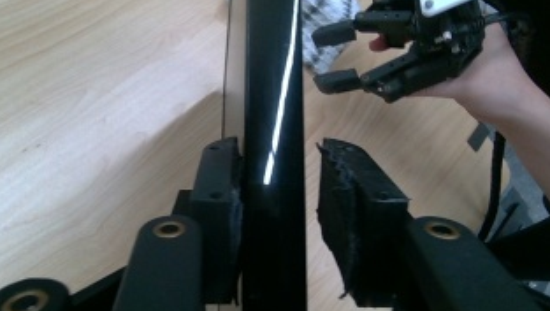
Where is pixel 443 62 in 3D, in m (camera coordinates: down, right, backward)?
(-0.075, 0.136, -0.323)

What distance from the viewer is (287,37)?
0.326 ft

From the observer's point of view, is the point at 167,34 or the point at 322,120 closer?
the point at 167,34

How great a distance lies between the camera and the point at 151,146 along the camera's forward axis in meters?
0.352

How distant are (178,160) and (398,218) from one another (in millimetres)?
305

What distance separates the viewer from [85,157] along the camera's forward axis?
0.324 meters

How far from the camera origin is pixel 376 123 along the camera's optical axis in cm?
47.9

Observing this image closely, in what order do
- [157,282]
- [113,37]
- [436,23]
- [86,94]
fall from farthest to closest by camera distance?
[113,37] → [86,94] → [436,23] → [157,282]

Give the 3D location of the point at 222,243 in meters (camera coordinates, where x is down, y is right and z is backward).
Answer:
(0.018, -0.011, -0.078)

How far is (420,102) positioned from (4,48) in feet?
1.556

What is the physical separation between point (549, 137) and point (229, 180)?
365 mm

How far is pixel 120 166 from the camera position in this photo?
336 mm

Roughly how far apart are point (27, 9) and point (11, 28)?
24 millimetres

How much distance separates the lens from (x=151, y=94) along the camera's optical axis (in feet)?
1.191

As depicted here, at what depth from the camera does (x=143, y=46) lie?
369 millimetres

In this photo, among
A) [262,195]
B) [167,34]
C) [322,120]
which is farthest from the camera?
[322,120]

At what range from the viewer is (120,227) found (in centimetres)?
32.4

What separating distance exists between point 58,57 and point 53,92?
0.034 m

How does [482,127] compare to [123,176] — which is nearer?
[123,176]

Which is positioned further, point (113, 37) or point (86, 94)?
point (113, 37)

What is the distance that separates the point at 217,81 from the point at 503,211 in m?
0.430

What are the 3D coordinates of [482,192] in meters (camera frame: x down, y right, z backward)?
(0.050, 0.277, -0.535)

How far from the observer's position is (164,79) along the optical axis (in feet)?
1.219
